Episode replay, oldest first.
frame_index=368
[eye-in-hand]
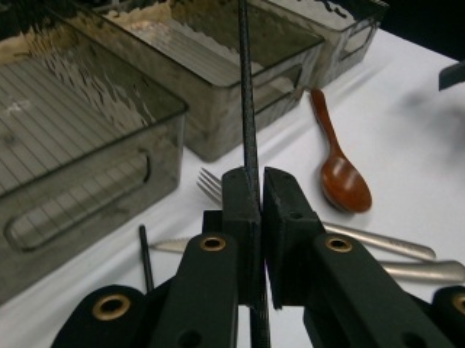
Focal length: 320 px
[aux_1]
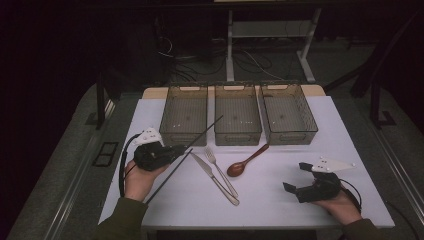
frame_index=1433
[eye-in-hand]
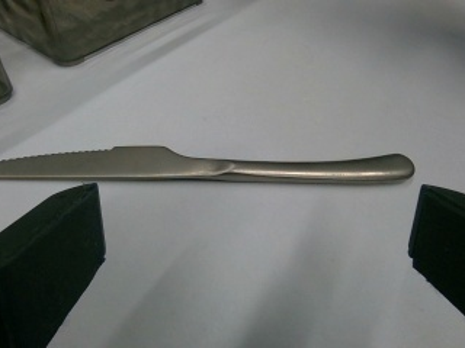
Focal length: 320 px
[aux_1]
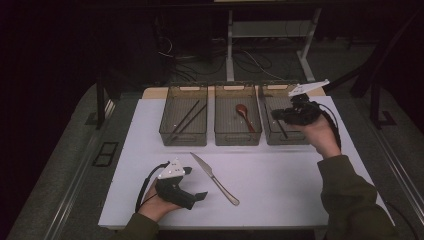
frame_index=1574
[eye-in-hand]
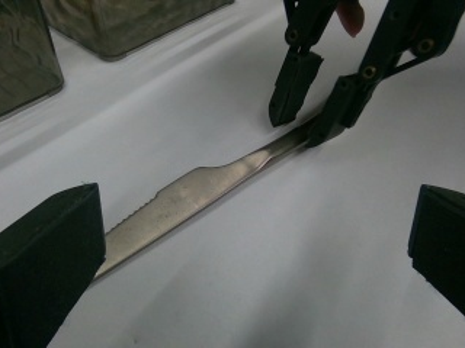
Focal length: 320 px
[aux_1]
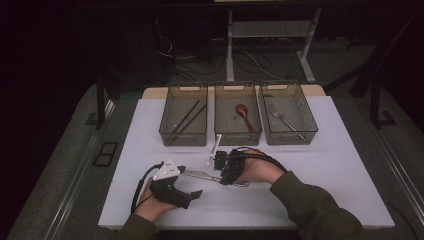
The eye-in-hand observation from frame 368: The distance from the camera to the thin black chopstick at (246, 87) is 159 mm.
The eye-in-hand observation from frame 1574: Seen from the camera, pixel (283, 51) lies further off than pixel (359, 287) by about 111 mm.
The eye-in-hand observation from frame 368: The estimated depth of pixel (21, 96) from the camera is 294 mm.
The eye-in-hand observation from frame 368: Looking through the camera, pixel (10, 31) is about 316 mm away.
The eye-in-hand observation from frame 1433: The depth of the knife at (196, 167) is 157 mm.
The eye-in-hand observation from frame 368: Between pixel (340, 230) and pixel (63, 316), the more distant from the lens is pixel (340, 230).
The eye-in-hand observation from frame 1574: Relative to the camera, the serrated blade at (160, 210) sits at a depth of 146 mm.
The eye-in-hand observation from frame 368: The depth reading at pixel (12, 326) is 170 mm.
